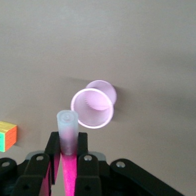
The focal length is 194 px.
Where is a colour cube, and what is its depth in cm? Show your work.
Pixel: (1, 136)
Edges: (2, 121), (2, 151)
Size in pixels = 151 - 121 = 30 px
True size ≈ 9.0 cm
Depth = focal length * true size / size in pixels = 194 * 9.0 / 30 = 58.2 cm
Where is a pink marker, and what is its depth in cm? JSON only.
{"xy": [68, 132], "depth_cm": 14.3}
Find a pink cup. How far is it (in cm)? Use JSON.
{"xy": [92, 105], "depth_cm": 50.1}
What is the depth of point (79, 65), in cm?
49.4
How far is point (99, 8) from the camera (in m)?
0.452
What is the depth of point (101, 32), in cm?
46.3
